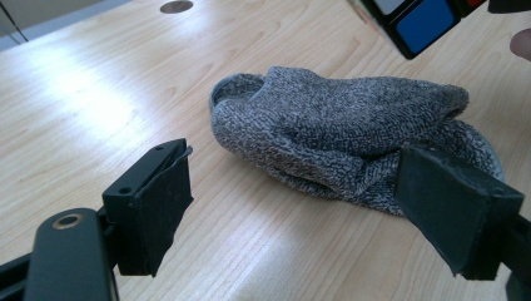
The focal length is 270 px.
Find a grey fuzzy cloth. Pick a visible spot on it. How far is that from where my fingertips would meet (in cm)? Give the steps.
Where the fingertips would meet: at (289, 155), depth ≈ 11.2 cm
Grey fuzzy cloth: at (321, 129), depth ≈ 14.1 cm
Forward = object depth - fingertip depth = 14.1 - 11.2 = 2.9 cm
Right of the fingertips ≈ 1.9 cm
Down from the fingertips ≈ -1.3 cm
Distance = √(forward² + right² + down²) = √(2.9² + 1.9² + (-1.3)²) = 3.7 cm
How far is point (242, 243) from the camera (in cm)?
15.7
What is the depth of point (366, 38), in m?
0.304
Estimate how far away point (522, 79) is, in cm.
24.0
